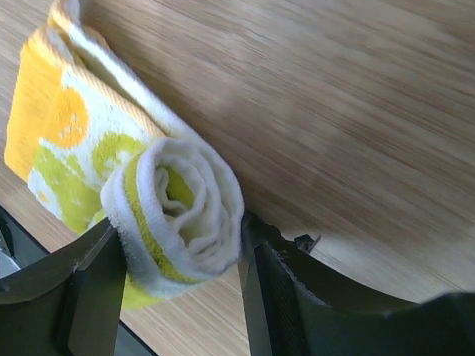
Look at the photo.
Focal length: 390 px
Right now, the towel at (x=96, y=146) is 4 centimeters from the gripper tips.
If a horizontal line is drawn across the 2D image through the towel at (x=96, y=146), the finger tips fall below it.
